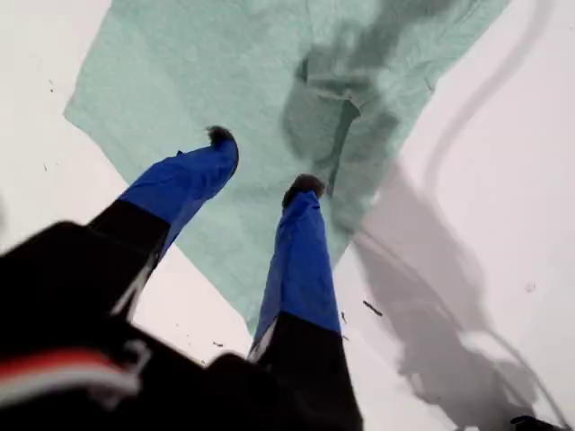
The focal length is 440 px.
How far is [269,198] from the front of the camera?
1.060ft

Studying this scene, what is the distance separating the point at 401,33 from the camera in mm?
247

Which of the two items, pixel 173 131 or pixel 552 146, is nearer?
pixel 552 146

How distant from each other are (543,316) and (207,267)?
9.58 inches

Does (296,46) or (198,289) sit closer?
(296,46)

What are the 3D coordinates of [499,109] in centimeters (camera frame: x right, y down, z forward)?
(11.6, -5.8, 24.0)

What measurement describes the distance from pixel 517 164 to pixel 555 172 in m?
0.019

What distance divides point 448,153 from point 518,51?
6.2cm

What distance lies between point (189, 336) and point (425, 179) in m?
0.259

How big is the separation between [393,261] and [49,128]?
1.084 ft

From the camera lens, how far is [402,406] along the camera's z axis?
0.323m

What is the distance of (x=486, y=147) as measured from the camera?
0.814 ft

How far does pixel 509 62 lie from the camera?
0.232 meters

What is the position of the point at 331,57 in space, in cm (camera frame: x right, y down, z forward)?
(2.8, -9.5, 26.7)

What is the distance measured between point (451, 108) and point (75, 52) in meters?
0.300

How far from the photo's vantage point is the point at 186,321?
40.2 cm

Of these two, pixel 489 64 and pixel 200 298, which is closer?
pixel 489 64

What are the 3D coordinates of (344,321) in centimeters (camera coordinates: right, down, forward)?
(4.4, 7.8, 32.4)

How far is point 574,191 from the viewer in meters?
0.236

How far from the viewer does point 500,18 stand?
0.747ft

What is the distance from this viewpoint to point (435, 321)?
0.293m
